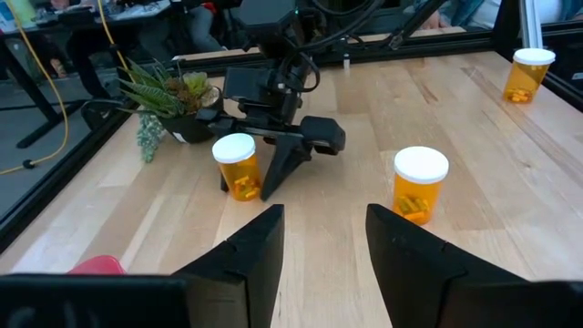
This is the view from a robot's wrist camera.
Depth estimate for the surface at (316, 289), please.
Somewhere near 24.7 cm.

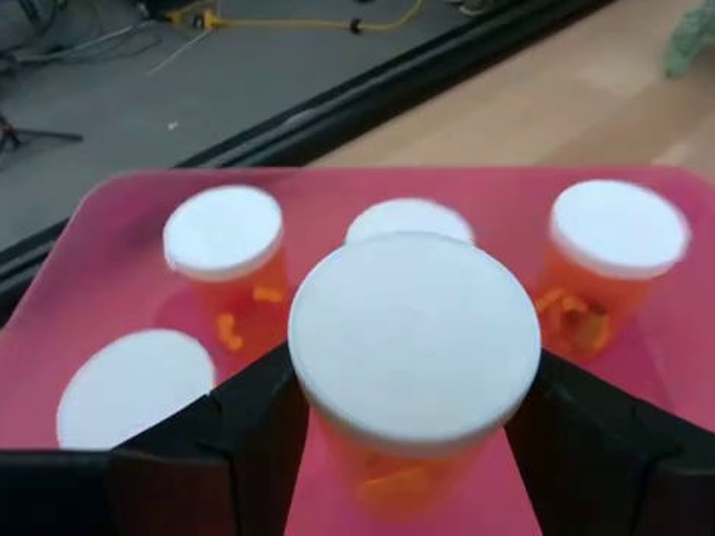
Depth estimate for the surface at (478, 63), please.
Somewhere near 37.8 cm.

